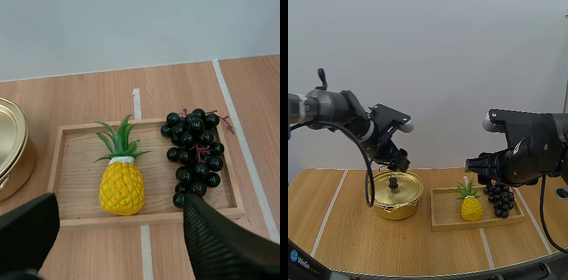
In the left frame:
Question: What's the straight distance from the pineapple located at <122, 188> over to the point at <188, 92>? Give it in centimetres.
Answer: 23.7

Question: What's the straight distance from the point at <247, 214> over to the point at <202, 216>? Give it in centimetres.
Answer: 25.0

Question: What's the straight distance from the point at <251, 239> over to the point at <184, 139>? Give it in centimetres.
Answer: 24.2

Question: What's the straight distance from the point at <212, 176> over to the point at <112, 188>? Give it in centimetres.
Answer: 13.0

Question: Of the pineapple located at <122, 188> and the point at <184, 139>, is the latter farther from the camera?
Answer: yes

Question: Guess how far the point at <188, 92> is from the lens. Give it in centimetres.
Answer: 41.6

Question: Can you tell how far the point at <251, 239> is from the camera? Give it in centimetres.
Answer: 6.9

